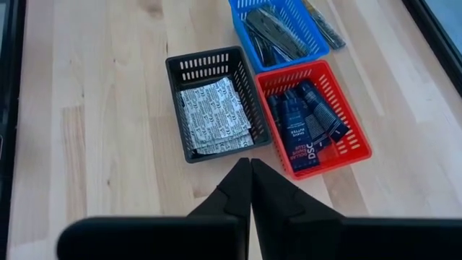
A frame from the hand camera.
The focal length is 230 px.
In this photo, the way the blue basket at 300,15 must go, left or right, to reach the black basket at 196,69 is left.
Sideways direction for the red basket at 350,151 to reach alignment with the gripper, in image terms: left.
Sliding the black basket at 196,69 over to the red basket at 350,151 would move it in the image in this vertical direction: down.
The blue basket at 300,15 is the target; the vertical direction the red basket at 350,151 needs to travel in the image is up.
